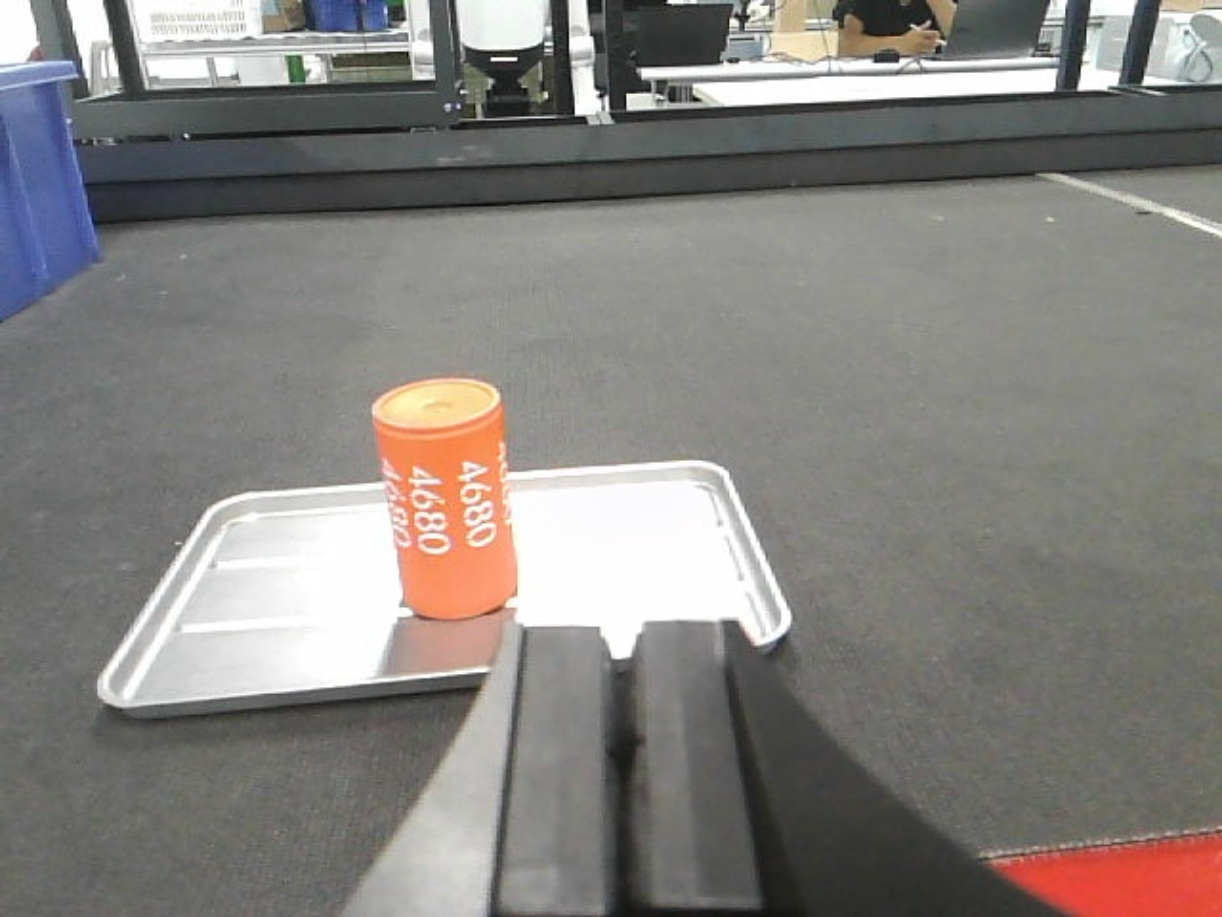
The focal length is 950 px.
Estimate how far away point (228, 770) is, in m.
0.30
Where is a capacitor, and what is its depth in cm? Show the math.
Position in the image: (443, 499)
Endpoints: (432, 378), (469, 616)
Apparent span = √((469 - 432)² + (616 - 378)²) = 241 px
Physical span ≈ 9.1 cm
Distance from the camera = focal length × physical span / apparent span = 950 × 9.1 / 241 = 35.9 cm
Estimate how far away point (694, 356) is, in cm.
61.8
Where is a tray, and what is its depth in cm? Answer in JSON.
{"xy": [289, 612], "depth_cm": 36.5}
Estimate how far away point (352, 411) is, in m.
0.55
